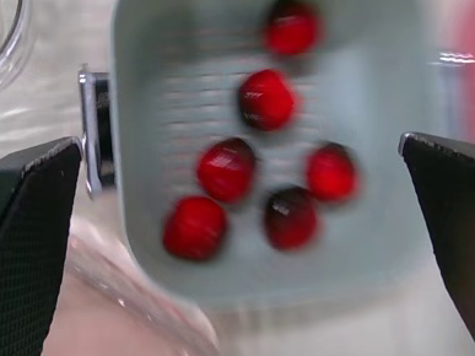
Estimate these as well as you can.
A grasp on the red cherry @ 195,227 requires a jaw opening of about 27 mm.
